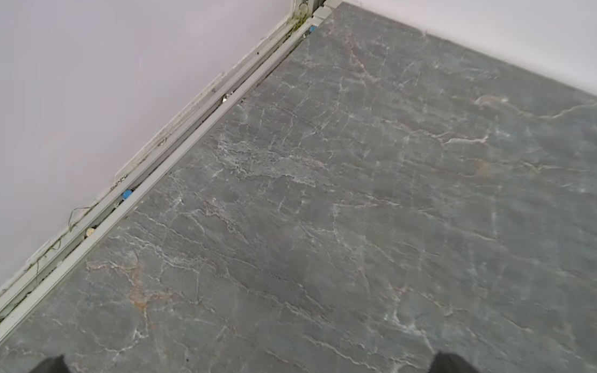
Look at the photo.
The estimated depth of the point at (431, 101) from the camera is 39.1 cm.
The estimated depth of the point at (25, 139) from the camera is 23.6 cm.
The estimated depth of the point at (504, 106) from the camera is 39.7 cm.
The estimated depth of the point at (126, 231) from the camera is 27.4 cm.
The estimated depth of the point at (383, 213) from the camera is 31.3 cm.
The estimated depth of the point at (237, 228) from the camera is 28.8 cm.
